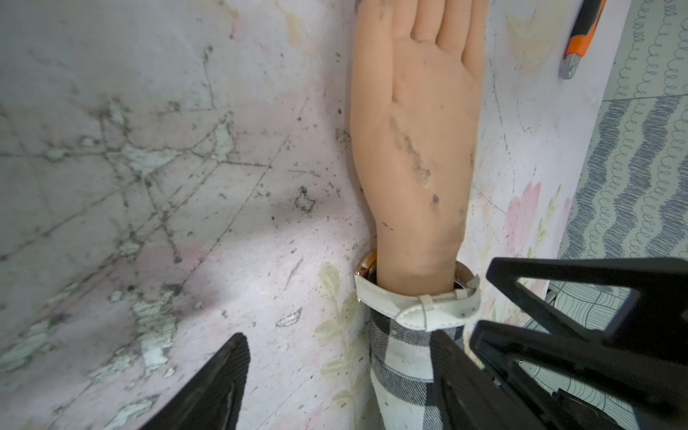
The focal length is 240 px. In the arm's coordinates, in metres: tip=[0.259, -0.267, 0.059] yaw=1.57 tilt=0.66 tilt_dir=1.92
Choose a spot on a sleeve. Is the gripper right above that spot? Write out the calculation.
Sleeve: pixel (400, 347)
Spot straight below the gripper: (291, 292)
Offset right in the image ≈ 0.044 m
Offset up in the image ≈ -0.029 m
Image right, in the arm's axes = (cos(yaw), sin(yaw)) = (cos(1.57), sin(1.57)) = (0.001, 1.000)
Image up, in the arm's axes = (-sin(yaw), cos(yaw)) = (-1.000, 0.001)
Move = offset right × image right + offset up × image up = 0.044 × (0.001, 1.000) + (-0.029) × (-1.000, 0.001) = (0.029, 0.044) m
New position = tip + move = (0.259, -0.267) + (0.029, 0.044) = (0.288, -0.223) m
Distance to move = √(0.029² + 0.044²) = 0.053 m
Lined up (within 0.02 m)? 0.053 ≥ 0.02, so no
